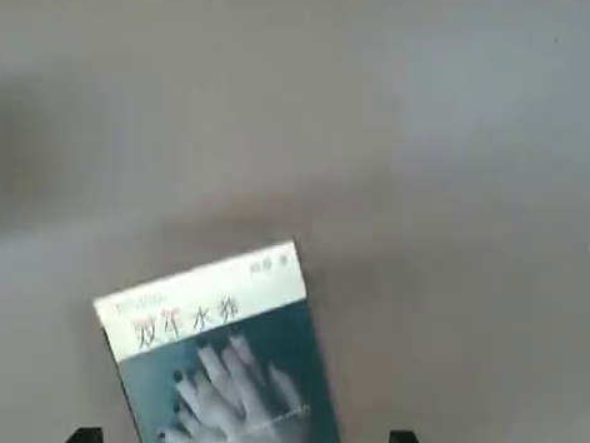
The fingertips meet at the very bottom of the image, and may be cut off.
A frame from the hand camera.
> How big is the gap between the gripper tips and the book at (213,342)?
24.5cm
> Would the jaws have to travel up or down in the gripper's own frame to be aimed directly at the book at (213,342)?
down
